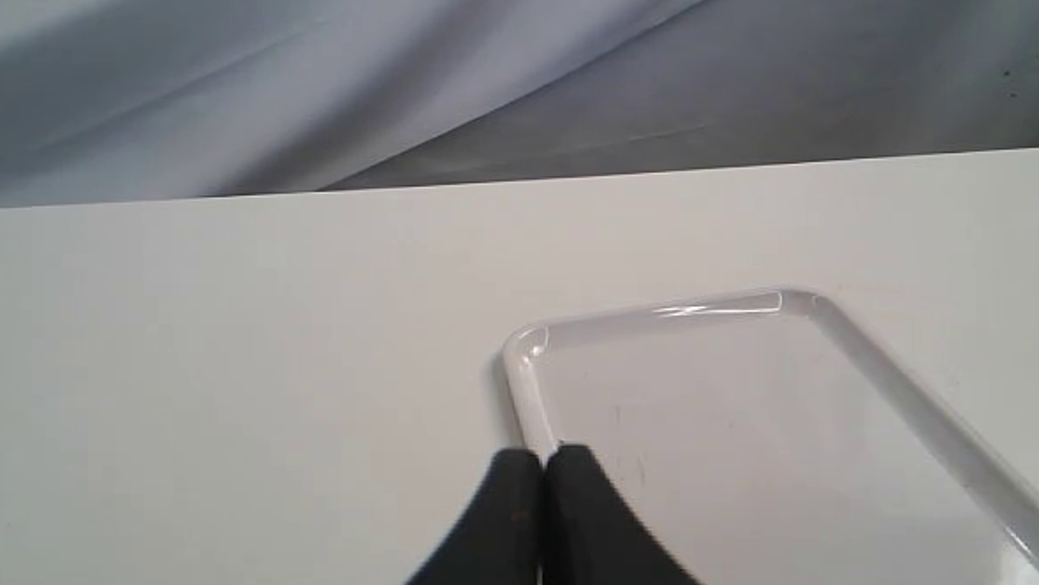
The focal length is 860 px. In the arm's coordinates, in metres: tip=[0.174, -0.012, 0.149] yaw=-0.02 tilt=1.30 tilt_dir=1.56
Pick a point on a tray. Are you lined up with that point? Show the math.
Tray: pixel (795, 467)
Where the gripper would land if lowered vertically: below the picture
Gap right in the picture ≈ 0.106 m
Gap up in the picture ≈ 0.191 m
Picture right, in the arm's axes = (cos(yaw), sin(yaw)) = (cos(-0.02), sin(-0.02)) = (1.000, -0.020)
Picture up, in the arm's axes = (-sin(yaw), cos(yaw)) = (0.020, 1.000)
Move = gap right × picture right + gap up × picture up = 0.106 × (1.000, -0.020) + 0.191 × (0.020, 1.000) = (0.110, 0.189) m
New position = tip + move = (0.174, -0.012) + (0.110, 0.189) = (0.284, 0.177) m
Distance to move = √(0.110² + 0.189²) = 0.219 m
Lined up (within 0.02 m)? 0.219 ≥ 0.02, so no
